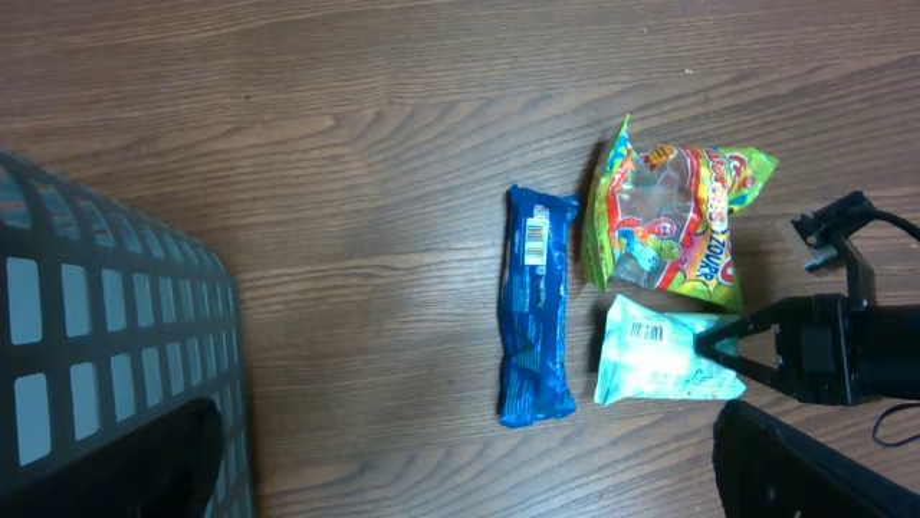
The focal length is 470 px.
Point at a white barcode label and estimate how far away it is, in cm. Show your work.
Position in the image: (535, 225)
Edges: (534, 265), (537, 218)
Size in the image = √((537 − 534)² + (265 − 218)²) = 47 px
Physical size ≈ 3.7 cm
Depth = focal length × physical size / size in the image = 470 × 3.7 / 47 = 37.0 cm
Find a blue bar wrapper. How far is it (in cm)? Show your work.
Position in the image: (535, 400)
Edges: (535, 420), (540, 194)
Size in the image = √((540 − 535)² + (420 − 194)²) = 226 px
Physical size ≈ 17.6 cm
Depth = focal length × physical size / size in the image = 470 × 17.6 / 226 = 36.6 cm
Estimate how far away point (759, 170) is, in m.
0.380
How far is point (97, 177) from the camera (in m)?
0.374
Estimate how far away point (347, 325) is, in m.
0.379
